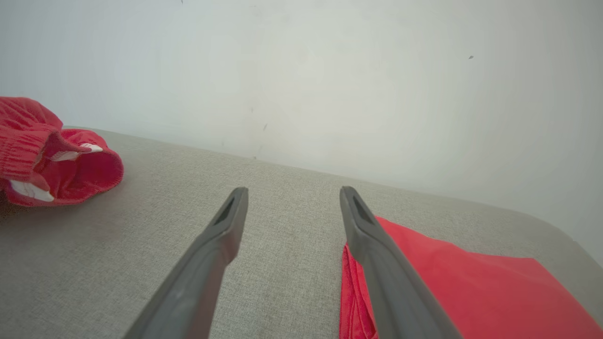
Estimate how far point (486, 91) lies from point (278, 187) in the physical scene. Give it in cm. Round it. ~41 centimetres
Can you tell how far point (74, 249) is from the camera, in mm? About 210 millimetres from the camera.
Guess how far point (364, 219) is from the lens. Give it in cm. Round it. The camera is 9 centimetres from point (364, 219).
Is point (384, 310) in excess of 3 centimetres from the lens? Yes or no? Yes
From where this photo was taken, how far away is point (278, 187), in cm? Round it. Maybe 33 centimetres.
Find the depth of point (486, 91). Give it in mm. It's 404 millimetres away.
